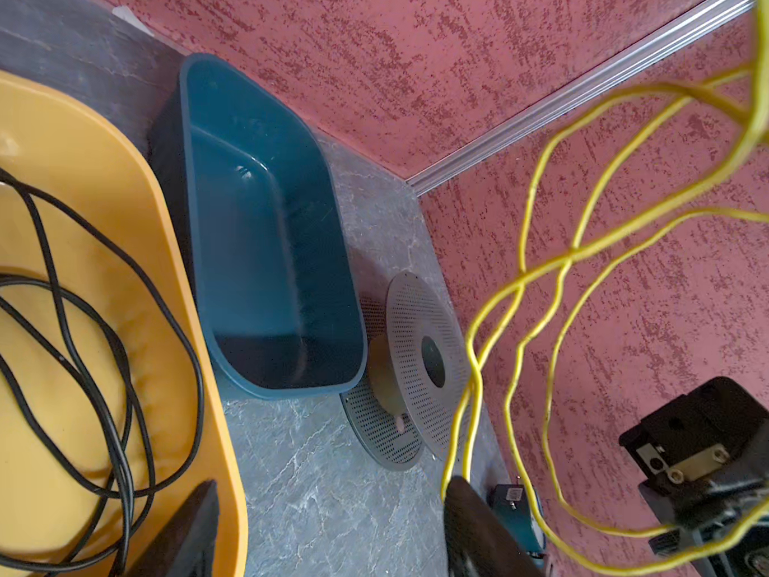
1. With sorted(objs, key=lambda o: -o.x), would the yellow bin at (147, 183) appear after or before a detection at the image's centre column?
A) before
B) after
B
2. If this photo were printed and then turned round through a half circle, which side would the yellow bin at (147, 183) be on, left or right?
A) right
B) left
A
